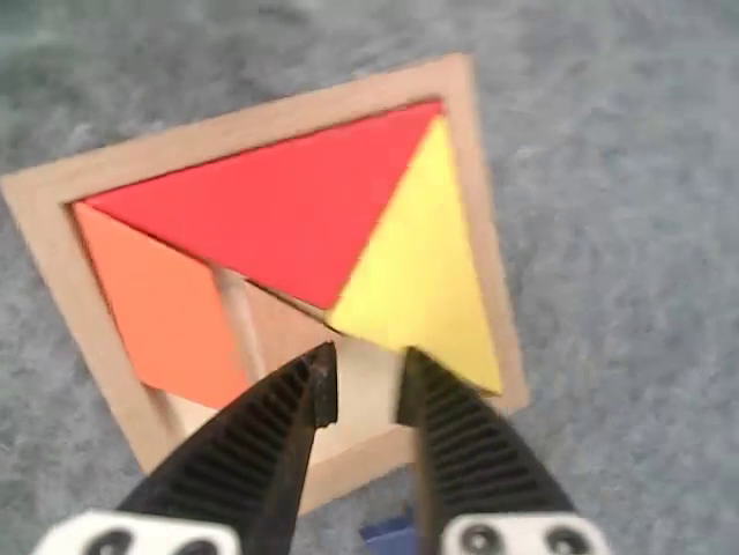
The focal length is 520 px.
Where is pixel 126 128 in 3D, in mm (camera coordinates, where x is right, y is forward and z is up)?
(-64, 142, 38)

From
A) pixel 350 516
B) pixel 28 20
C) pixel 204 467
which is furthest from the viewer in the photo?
pixel 350 516

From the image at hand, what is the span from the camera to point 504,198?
186 mm

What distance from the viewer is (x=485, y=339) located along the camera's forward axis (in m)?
0.184

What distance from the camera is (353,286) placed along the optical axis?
0.528 ft

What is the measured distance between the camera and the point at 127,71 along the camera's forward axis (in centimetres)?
13.9

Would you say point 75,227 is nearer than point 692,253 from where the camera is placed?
Yes

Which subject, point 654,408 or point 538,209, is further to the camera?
point 654,408

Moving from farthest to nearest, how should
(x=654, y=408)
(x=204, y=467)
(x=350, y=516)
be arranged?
(x=654, y=408), (x=350, y=516), (x=204, y=467)

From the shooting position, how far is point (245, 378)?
15.7 centimetres

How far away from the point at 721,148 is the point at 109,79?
226mm

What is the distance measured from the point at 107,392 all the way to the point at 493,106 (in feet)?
0.485

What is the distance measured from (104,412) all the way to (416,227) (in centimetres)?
10.8

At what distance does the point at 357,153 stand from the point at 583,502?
0.183m

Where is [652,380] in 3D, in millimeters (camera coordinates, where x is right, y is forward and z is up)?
(125, 229, -47)

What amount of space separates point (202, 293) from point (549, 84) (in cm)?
13.5

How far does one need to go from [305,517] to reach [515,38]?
178 millimetres

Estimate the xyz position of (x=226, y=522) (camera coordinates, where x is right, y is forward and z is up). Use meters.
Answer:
(-0.020, 0.078, -0.037)

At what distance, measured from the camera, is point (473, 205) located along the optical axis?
0.171m

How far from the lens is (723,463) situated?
0.257m

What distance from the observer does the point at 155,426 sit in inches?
6.00

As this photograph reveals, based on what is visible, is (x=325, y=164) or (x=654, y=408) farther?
(x=654, y=408)

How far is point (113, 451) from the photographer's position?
0.157 m
